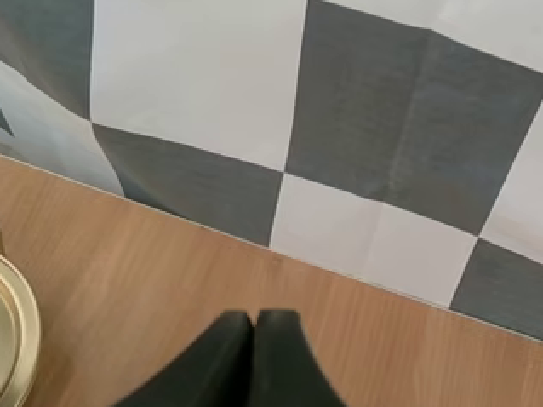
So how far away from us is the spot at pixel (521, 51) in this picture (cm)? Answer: Seen from the camera, the spot at pixel (521, 51) lies at a depth of 35.5 centimetres.
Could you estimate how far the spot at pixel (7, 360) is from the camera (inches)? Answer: Seen from the camera, the spot at pixel (7, 360) lies at a depth of 17.0 inches.
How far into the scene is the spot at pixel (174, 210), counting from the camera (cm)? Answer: From the viewpoint of this photo, the spot at pixel (174, 210) is 57.1 centimetres away.
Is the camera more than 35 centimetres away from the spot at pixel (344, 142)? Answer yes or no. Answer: yes
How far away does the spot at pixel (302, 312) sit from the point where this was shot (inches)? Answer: The spot at pixel (302, 312) is at a depth of 20.6 inches.
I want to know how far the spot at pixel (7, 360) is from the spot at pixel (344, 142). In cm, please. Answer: Measured in 3D, the distance from the spot at pixel (7, 360) to the spot at pixel (344, 142) is 25.7 centimetres.
